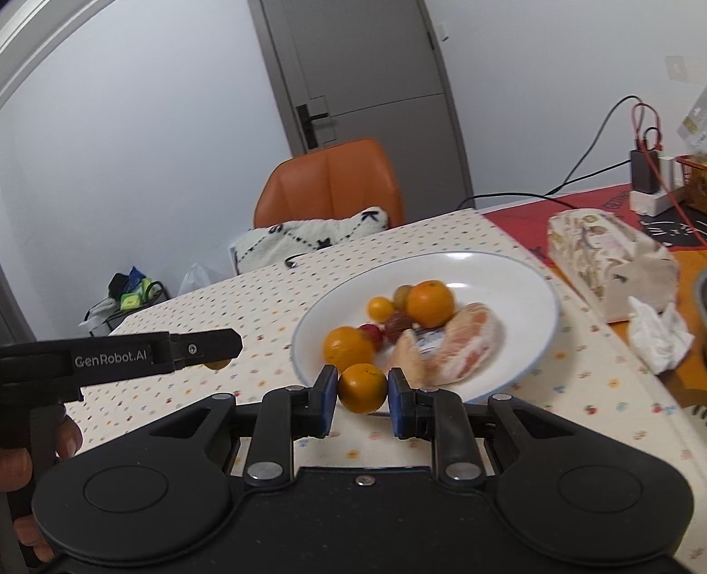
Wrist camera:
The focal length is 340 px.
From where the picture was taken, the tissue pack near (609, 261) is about 19.9 cm away.
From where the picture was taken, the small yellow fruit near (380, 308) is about 29.7 cm away.
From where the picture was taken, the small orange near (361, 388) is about 12.5 cm away.
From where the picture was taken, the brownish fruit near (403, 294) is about 30.0 cm away.
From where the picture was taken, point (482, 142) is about 138.9 cm away.
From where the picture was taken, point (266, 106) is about 149.1 cm away.
